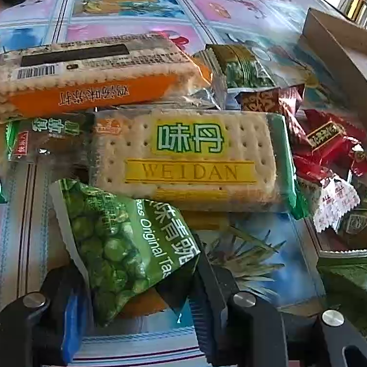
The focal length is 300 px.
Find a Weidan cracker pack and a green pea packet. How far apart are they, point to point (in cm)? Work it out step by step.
Weidan cracker pack: at (189, 163), depth ≈ 13.4 cm
Green pea packet: at (126, 246), depth ≈ 9.0 cm
Gap in the image plane ≈ 3.7 cm
Depth gap = 13.4 - 9.0 = 4.4 cm
Straight-line distance = √(gap in the image plane² + depth gap²) = √(3.7² + 4.4²) = 5.7 cm
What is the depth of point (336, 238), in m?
0.14
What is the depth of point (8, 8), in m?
0.30
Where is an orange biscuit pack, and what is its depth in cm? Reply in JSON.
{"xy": [87, 80], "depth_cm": 13.6}
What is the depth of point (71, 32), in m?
0.26
